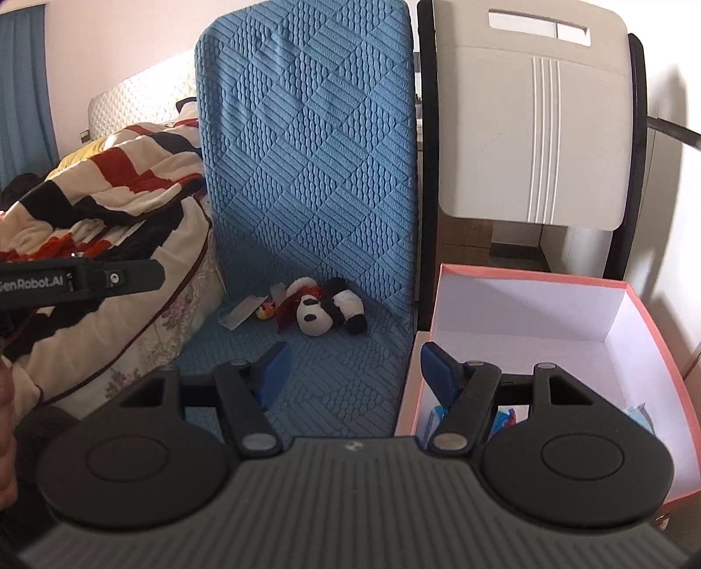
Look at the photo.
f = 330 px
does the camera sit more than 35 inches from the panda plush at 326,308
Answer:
No.
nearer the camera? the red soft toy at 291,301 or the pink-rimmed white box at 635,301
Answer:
The pink-rimmed white box.
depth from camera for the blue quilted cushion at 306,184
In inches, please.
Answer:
Approx. 18.5 inches.
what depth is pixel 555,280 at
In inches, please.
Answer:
Approx. 15.6 inches.
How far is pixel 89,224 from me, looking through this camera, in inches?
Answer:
Approx. 18.5 inches.
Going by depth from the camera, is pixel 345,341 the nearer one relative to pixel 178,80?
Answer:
Yes.
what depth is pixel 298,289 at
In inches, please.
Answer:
Approx. 20.2 inches.
